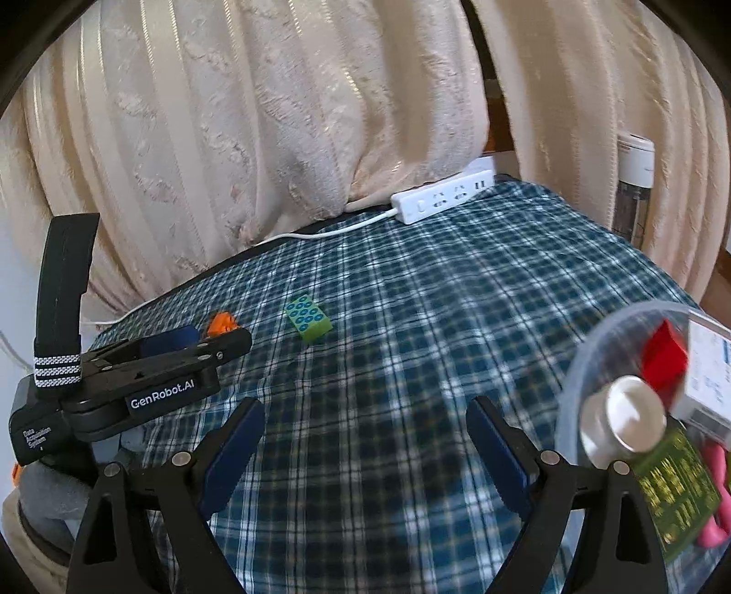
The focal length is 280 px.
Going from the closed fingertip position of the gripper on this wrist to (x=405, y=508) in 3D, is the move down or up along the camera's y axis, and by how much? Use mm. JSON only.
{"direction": "down", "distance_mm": 71}

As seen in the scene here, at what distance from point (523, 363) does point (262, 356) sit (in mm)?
237

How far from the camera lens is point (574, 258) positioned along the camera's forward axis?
0.234m

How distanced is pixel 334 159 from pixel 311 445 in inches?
15.15

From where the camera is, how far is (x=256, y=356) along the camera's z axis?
0.898 feet

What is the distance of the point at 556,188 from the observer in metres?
0.424

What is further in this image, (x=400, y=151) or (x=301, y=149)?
(x=400, y=151)

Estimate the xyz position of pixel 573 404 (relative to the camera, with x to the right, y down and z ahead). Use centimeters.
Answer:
(11.0, 4.4, 11.6)

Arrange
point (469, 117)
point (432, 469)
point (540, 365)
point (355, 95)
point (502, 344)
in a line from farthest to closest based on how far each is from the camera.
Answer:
point (355, 95) > point (469, 117) > point (502, 344) > point (540, 365) > point (432, 469)

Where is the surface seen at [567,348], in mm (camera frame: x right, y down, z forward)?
(150, 21, 173)

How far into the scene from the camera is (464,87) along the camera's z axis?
26.9 centimetres

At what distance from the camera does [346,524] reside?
13.5 centimetres

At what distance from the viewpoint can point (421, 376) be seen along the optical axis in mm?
201

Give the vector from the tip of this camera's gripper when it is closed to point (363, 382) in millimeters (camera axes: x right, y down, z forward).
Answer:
(-4, 10, 84)

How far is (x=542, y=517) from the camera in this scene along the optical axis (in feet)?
0.148

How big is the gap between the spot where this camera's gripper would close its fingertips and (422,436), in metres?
0.062

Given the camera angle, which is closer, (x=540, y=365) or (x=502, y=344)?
(x=540, y=365)

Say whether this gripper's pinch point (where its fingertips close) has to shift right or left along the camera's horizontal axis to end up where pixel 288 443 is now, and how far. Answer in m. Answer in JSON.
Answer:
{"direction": "left", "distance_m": 0.060}

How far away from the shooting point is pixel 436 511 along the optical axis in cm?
12.8

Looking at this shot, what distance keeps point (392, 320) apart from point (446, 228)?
18.3cm

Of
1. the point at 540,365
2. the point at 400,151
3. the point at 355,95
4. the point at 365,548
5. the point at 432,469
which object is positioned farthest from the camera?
the point at 400,151

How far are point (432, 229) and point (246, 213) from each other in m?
0.334

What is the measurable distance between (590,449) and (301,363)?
0.767 ft

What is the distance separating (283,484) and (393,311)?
6.97 inches

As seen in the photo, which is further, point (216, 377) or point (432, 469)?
point (432, 469)

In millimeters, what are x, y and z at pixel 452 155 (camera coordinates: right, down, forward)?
(120, -236, 336)

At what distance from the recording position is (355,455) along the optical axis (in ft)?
0.557
